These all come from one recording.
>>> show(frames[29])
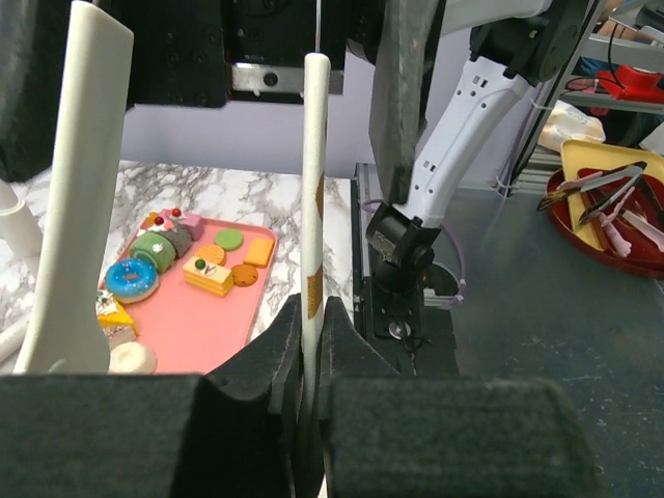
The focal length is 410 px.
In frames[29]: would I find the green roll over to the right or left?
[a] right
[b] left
b
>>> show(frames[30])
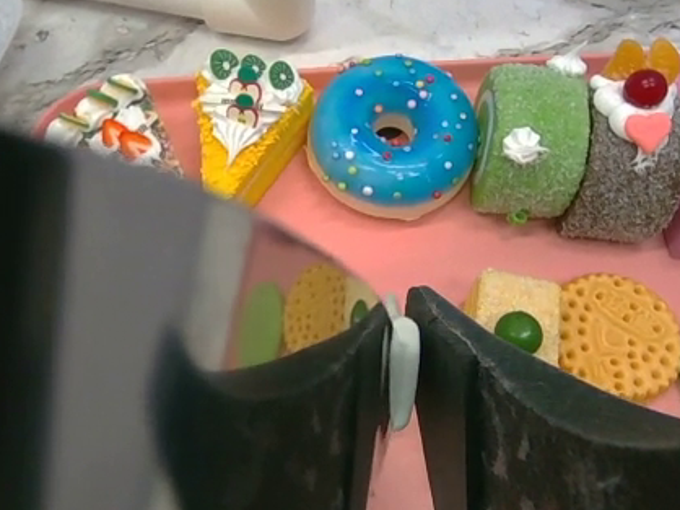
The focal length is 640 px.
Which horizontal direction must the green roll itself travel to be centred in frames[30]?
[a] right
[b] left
b
